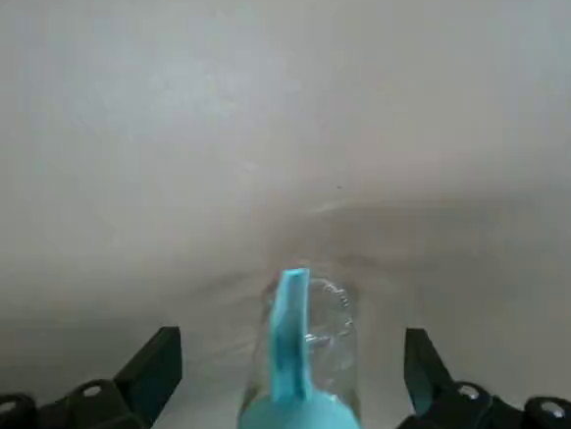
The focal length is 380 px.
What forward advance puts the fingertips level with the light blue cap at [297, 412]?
Still 0.8 cm.
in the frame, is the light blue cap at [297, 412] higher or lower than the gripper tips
The light blue cap at [297, 412] is lower in the frame.
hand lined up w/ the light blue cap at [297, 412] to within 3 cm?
No
